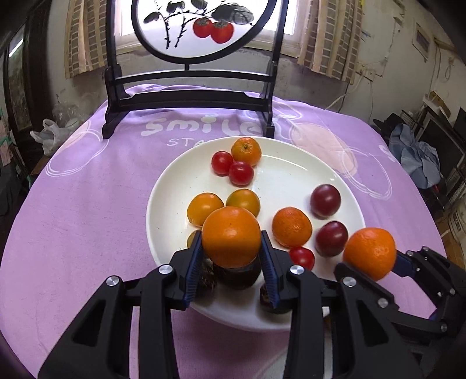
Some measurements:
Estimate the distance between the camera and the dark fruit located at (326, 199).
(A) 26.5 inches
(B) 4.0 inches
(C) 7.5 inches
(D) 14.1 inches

C

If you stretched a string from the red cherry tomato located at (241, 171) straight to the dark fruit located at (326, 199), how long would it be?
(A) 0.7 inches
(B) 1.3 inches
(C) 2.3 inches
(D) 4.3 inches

D

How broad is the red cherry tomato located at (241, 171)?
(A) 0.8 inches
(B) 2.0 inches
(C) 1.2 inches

C

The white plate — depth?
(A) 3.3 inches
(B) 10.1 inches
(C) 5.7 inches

B

